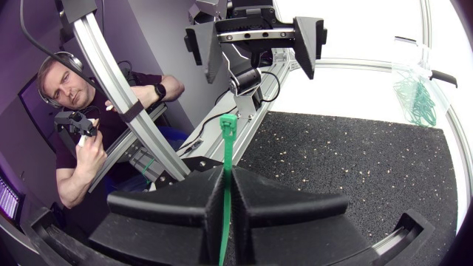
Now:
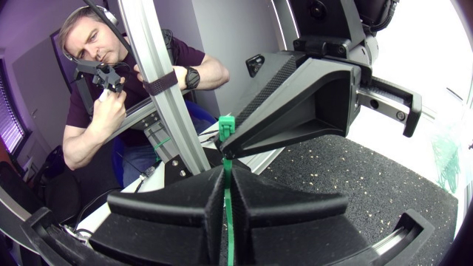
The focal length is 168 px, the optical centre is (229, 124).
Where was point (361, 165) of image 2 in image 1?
[325, 132]
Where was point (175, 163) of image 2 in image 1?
[163, 179]
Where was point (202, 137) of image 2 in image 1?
[180, 151]
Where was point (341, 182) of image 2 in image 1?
[310, 151]
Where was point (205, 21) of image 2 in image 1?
[158, 45]
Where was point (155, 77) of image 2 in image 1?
[126, 108]
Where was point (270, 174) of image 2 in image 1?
[244, 164]
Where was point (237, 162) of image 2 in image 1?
[213, 162]
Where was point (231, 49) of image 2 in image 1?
[189, 65]
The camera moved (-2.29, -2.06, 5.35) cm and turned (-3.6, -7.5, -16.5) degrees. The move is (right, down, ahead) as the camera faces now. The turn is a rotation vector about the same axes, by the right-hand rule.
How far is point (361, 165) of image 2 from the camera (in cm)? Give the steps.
Match in image 1: (325, 132)
Lens distortion: too large to triangulate
Estimated depth ≈ 27.3 cm
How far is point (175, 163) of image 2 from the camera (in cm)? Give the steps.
Match in image 1: (163, 179)
Lens distortion: too large to triangulate
Estimated depth ≈ 34.7 cm
